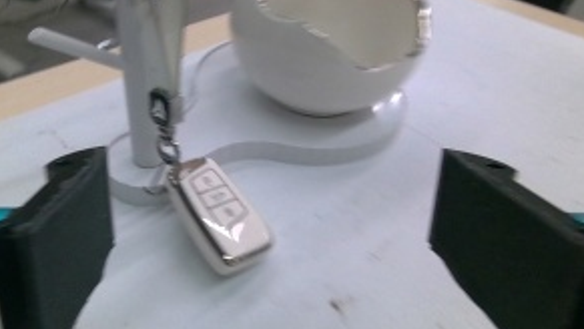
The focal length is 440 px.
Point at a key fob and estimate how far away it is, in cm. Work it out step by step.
Position in the image: (223, 225)
Edge pixels: (189, 232), (241, 195)
Size in pixels = √((241 - 189)² + (232 - 195)²) = 64 px
True size ≈ 3.5 cm
Distance = focal length · true size / size in pixels = 440 · 3.5 / 64 = 24.1 cm
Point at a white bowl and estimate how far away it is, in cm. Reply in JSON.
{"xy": [330, 25], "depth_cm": 34.2}
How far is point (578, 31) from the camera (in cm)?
54.1
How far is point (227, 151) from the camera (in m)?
0.290
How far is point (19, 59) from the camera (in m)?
1.589
